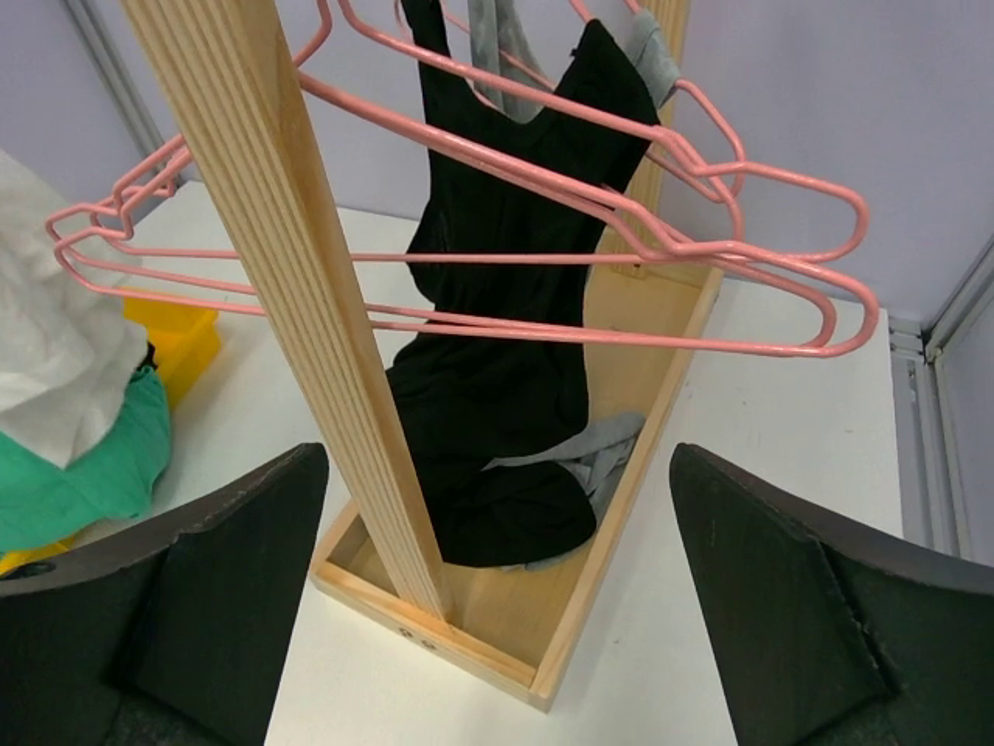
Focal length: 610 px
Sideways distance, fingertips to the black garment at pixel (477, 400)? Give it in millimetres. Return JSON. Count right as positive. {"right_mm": -20}
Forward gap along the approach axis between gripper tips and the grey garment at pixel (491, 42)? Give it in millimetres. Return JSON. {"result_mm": 405}
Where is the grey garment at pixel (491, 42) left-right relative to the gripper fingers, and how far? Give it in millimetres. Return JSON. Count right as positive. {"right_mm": -5}
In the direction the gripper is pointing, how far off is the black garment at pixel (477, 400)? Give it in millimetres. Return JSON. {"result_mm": 256}
